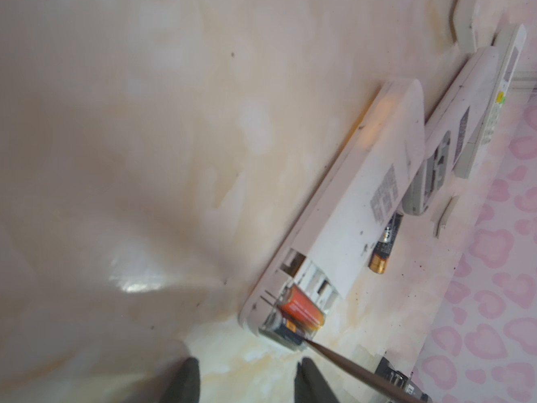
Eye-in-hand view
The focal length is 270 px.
Is the white remote control @ [353, 211] positioned to the left or right of the gripper in this frame?
(a) left
(b) right
(b)
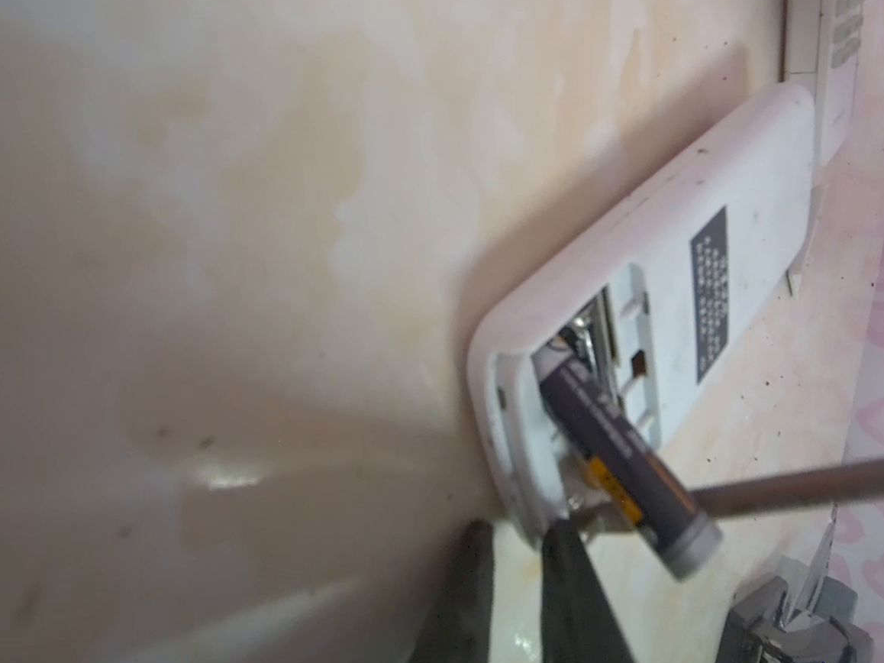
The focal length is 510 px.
Is the face-down remote @ [690, 197] positioned to the left or right of the gripper in this frame?
(a) right
(b) left
(a)
